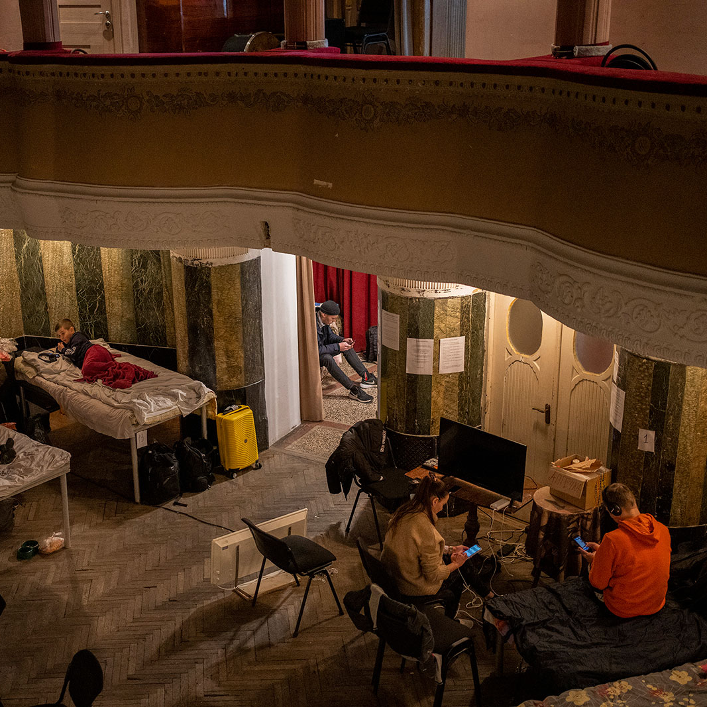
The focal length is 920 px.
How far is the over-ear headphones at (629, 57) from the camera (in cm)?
500.0
